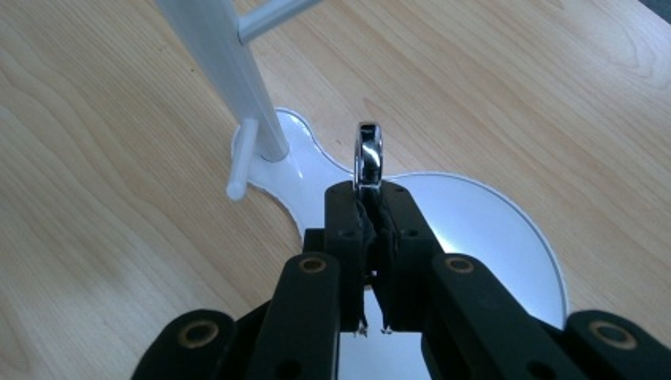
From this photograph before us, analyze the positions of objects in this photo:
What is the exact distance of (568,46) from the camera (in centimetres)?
26.0

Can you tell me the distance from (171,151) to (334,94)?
0.126m

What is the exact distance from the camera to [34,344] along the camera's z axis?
0.743 ft

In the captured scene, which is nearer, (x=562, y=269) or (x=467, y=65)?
(x=562, y=269)

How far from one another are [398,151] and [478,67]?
0.091 meters

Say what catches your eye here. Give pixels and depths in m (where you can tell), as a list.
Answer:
- small shiny metal ring [367, 155]
- upright post [225, 67]: 0.121 m
- short white peg [241, 159]: 0.143 m

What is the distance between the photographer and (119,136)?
25.2 cm

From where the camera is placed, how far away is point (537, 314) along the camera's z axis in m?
0.215

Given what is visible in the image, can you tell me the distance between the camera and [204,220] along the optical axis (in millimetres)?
240

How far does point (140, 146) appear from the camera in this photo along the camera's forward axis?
0.822 ft

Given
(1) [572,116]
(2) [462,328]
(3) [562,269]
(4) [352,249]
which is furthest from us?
(1) [572,116]

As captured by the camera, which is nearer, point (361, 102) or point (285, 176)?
point (285, 176)

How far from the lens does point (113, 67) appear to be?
26.3cm

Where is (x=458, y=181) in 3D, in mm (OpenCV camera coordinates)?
(82, -6, 230)

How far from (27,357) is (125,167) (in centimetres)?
13.8

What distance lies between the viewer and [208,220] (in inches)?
9.43

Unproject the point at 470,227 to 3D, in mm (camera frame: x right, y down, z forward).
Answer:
(89, 25, 226)

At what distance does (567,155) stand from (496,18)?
0.389 ft
